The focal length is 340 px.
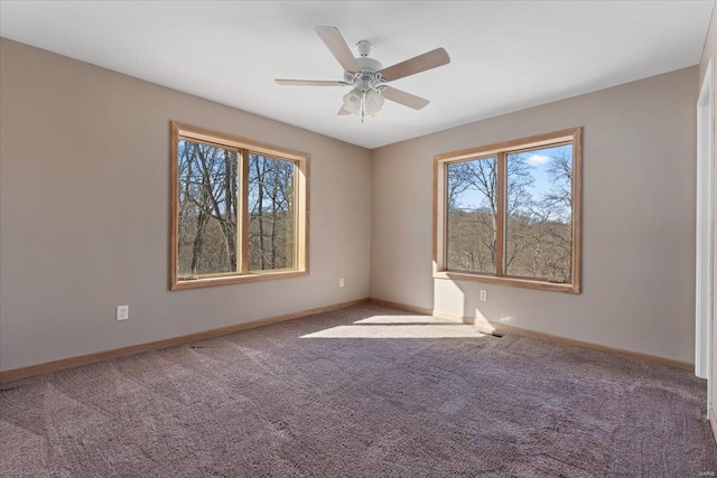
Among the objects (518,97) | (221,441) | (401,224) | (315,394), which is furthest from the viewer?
(401,224)

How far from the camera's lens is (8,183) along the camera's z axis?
8.09 feet

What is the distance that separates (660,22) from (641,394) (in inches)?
97.6

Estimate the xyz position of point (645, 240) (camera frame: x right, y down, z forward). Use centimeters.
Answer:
(250, 1, 297)

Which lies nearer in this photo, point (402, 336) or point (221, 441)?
point (221, 441)

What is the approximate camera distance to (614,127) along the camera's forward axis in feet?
10.3

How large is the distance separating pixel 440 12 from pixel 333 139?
2.87 m

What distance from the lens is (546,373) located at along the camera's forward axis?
2.74m

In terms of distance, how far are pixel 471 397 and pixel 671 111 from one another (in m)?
2.89

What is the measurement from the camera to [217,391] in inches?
93.4

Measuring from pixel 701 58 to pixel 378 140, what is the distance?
10.8ft

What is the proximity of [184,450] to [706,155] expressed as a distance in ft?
12.5

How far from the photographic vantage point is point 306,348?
3.26 meters

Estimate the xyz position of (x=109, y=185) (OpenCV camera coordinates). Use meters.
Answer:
(-2.13, -0.46, 2.92)

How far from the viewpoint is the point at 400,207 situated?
16.5 ft

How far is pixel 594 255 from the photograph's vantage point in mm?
3266

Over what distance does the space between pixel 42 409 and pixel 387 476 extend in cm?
214

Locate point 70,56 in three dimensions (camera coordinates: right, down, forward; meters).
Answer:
(-2.28, -1.44, 2.70)

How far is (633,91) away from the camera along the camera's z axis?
305 centimetres

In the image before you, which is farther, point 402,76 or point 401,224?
point 401,224

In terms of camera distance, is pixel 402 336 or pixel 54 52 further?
pixel 402 336

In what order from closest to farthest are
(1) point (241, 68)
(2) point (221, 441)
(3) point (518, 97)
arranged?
(2) point (221, 441), (1) point (241, 68), (3) point (518, 97)

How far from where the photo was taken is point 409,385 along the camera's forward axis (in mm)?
2506
